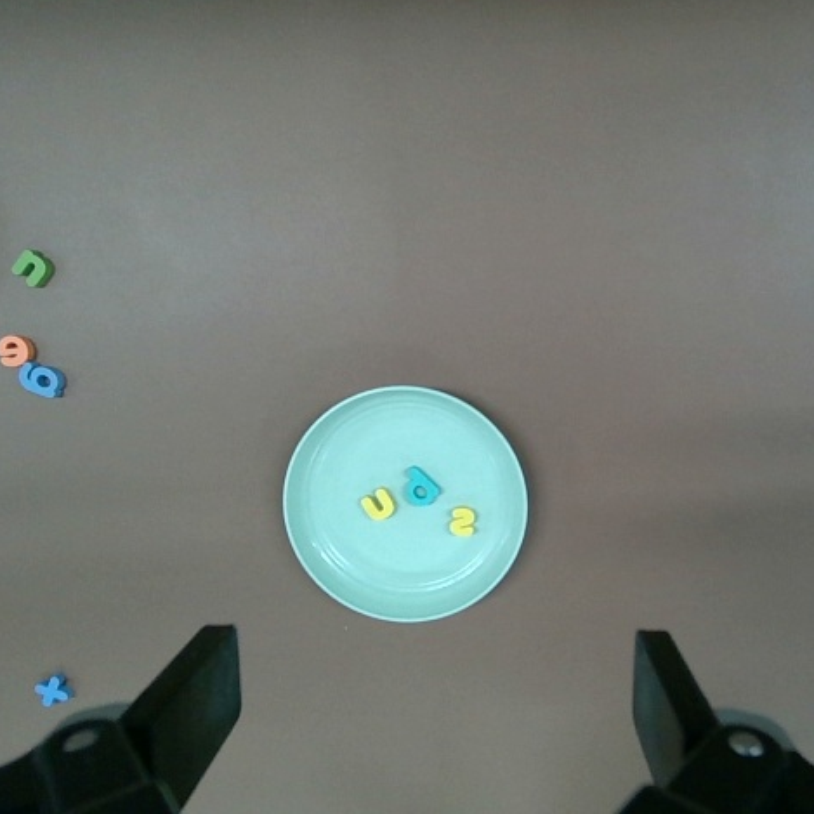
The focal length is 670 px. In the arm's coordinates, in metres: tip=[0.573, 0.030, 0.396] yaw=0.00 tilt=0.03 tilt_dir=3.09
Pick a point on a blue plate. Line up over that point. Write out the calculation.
Blue plate: pixel (403, 566)
Going straight down, the gripper lands at: (482, 421)
Gap right in the picture ≈ -0.070 m
Gap up in the picture ≈ -0.128 m
Picture right, in the arm's axes = (cos(yaw), sin(yaw)) = (cos(0.00), sin(0.00)) = (1.000, 0.000)
Picture up, in the arm's axes = (-sin(yaw), cos(yaw)) = (0.000, 1.000)
Move = gap right × picture right + gap up × picture up = -0.070 × (1.000, 0.000) + (-0.128) × (0.000, 1.000) = (-0.070, -0.128) m
Goal = tip + move = (0.573, 0.030) + (-0.070, -0.128) = (0.503, -0.098) m
Distance to move = √((-0.070)² + (-0.128)²) = 0.146 m
Lined up before the move (within 0.02 m)? 0.146 ≥ 0.02, so no
